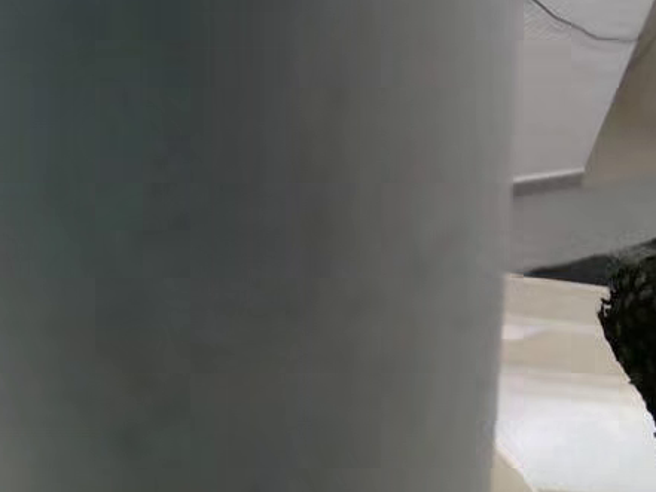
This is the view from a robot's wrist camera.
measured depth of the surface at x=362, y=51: 4.3 centimeters
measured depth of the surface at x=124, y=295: 4.8 centimeters
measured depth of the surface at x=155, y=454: 5.3 centimeters
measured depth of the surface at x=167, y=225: 4.6 centimeters
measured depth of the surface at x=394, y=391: 5.2 centimeters
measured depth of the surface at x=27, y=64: 4.7 centimeters
